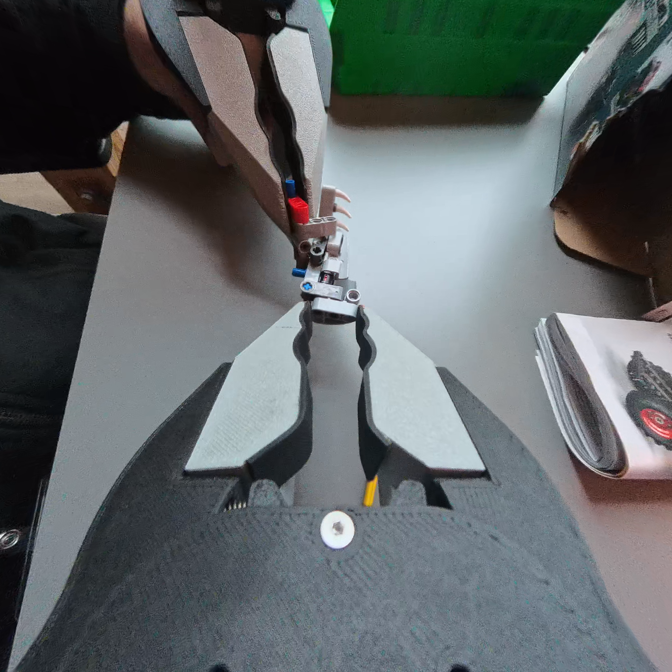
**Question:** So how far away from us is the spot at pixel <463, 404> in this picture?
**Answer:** 8.0 centimeters.

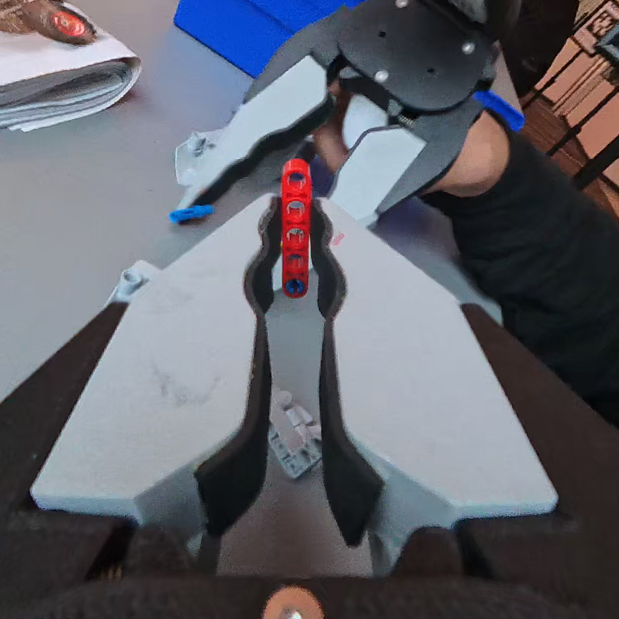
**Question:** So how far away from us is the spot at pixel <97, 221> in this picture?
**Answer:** 22.2 centimeters.

